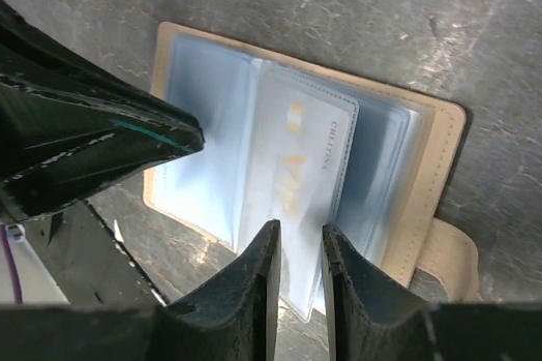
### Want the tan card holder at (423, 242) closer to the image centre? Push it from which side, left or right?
Right

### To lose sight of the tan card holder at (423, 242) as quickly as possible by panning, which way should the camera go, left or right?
Left

